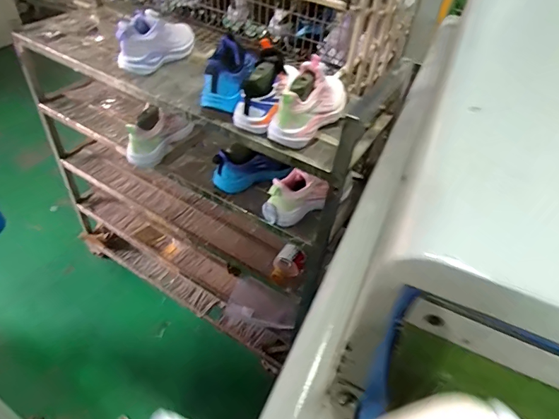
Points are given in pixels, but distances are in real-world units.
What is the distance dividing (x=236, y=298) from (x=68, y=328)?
68.3 centimetres

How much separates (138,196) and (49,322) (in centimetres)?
63.0

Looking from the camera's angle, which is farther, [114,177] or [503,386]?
[114,177]

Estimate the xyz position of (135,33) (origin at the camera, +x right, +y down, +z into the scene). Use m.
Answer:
(-0.340, -0.414, 0.928)

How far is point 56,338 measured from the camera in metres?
1.429

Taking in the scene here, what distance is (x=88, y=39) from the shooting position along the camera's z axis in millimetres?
1055

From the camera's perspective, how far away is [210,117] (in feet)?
2.754

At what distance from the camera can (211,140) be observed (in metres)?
1.090

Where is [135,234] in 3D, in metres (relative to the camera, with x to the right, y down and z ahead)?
(-0.517, 0.091, 1.421)

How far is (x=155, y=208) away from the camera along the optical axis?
1.194 meters

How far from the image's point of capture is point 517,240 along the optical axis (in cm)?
184.8

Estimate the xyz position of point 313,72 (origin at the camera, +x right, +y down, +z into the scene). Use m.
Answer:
(0.064, -0.262, 0.760)

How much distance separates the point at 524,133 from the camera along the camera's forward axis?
1801 millimetres

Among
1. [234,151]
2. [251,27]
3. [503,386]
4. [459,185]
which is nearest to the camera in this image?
[503,386]

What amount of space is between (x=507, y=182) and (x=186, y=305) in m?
1.527

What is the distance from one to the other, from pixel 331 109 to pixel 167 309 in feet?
3.367

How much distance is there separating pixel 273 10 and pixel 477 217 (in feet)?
4.369

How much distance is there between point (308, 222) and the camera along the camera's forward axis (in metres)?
0.957

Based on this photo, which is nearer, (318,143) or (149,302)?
(318,143)

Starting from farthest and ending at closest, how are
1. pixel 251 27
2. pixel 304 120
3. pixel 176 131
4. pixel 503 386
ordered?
pixel 251 27 → pixel 176 131 → pixel 304 120 → pixel 503 386

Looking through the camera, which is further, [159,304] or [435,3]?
[435,3]

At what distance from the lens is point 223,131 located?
81.7cm

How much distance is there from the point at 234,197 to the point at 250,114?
9.14 inches
